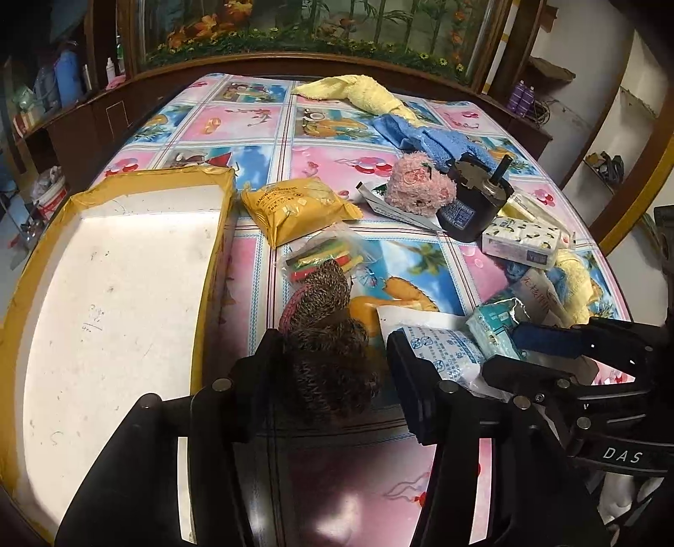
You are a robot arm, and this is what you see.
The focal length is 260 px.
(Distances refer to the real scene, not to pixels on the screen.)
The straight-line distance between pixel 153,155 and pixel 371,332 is 313 mm.
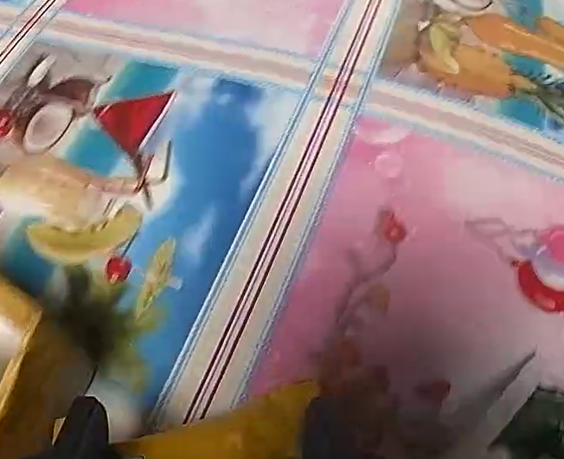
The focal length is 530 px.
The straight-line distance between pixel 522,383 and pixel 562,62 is 154 mm.
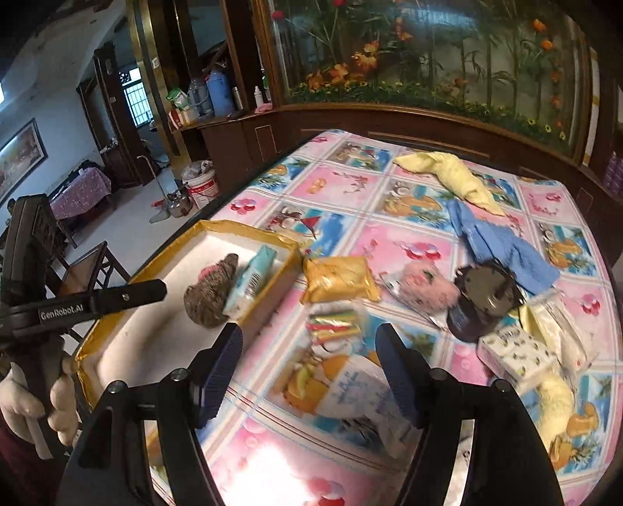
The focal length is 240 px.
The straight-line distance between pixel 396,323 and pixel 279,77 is 1510 mm.
